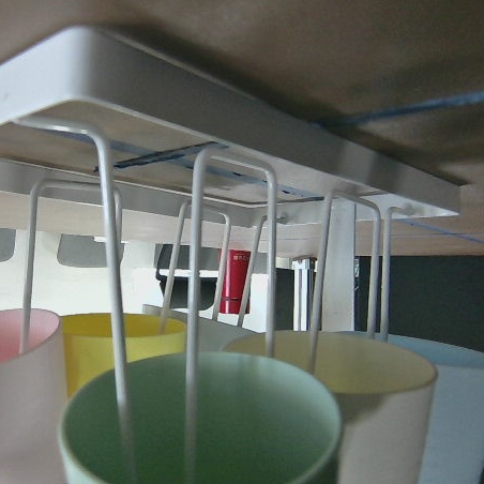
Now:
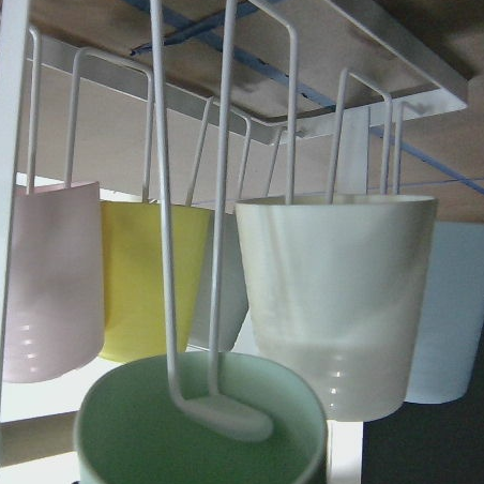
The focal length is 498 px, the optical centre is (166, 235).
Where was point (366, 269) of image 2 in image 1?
[356, 469]
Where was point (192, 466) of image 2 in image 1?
out of view
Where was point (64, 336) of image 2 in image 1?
out of view
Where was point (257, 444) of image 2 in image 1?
out of view
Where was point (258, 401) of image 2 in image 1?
out of view
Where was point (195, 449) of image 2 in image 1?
out of view
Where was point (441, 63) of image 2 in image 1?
[432, 181]
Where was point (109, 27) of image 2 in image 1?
[68, 155]
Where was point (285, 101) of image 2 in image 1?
[266, 194]
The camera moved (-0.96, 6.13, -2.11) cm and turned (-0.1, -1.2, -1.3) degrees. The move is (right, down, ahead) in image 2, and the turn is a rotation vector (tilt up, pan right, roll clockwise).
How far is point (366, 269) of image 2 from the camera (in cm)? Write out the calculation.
Same point in image 1: (356, 469)
Lens distortion: small
Corrected for the turn = (356, 469) rotated by (0.1, 1.2, 1.3) degrees = (362, 474)
Disparity in y = 474 - 269 = 205 px
Pixels from centre = 474 - 235 = 239 px
Depth = (focal length * move down - pixels from centre * move ahead) / disparity = (498 * 6.13 - 239 * (-2.11)) / 205 = (3052.74 - (-504.29)) / 205 = 3557.03 / 205 = 17.4 cm
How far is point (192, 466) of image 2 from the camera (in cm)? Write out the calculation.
Same point in image 1: out of view, so can't triangulate
Estimated depth ≈ 15.4 cm
